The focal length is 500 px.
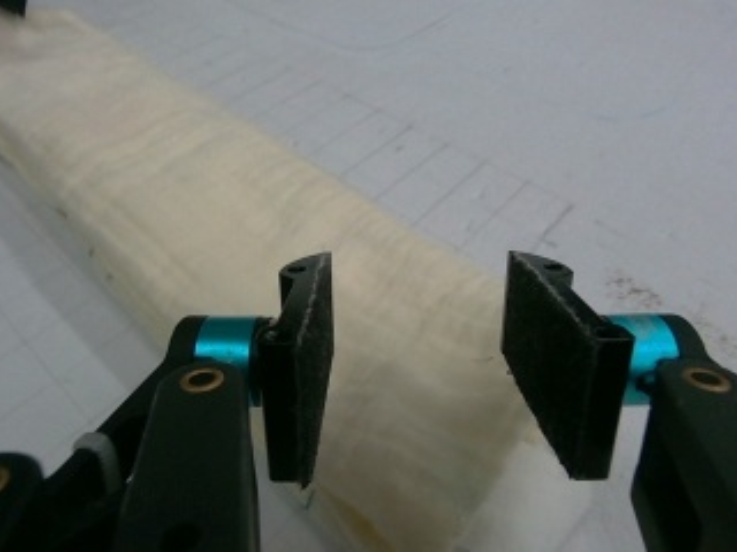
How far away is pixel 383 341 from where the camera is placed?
135mm

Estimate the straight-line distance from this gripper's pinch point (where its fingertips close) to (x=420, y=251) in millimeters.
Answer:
54

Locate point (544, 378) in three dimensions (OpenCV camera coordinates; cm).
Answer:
(3.0, 1.8, 8.5)

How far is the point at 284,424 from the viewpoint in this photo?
0.230ft

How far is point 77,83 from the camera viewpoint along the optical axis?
0.227 metres

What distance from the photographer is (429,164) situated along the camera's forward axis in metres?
0.207

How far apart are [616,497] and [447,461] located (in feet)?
0.156

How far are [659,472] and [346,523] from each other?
0.060 meters

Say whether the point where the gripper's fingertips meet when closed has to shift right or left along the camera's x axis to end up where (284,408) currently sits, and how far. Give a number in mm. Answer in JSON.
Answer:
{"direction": "left", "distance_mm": 20}

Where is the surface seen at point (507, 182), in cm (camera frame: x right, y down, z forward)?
(5.5, -3.7, 19.9)

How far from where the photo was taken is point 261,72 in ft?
0.837

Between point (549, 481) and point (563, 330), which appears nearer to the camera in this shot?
point (563, 330)

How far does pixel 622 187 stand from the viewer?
19.7 cm

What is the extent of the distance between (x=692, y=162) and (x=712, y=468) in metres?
0.197

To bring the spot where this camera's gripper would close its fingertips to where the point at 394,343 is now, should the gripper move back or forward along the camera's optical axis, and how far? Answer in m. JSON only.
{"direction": "forward", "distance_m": 0.021}

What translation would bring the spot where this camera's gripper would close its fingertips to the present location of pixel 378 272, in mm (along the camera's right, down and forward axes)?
(-5, -7, 44)

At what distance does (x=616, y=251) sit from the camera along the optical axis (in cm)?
17.5

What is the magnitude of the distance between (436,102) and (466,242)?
9.1 centimetres

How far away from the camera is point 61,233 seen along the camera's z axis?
0.182 m

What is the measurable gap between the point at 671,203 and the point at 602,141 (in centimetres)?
4.2

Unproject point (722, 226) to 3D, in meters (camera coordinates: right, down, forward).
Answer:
(0.130, -0.018, 0.184)

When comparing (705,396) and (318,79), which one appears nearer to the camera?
(705,396)

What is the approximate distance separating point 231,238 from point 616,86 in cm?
20.2

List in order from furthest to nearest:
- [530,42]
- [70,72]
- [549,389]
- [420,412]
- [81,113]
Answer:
[530,42], [70,72], [81,113], [420,412], [549,389]

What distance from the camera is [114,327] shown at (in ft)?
0.509

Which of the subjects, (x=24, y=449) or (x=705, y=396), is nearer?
(x=705, y=396)

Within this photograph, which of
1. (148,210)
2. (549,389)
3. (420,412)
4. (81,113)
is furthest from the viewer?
(81,113)
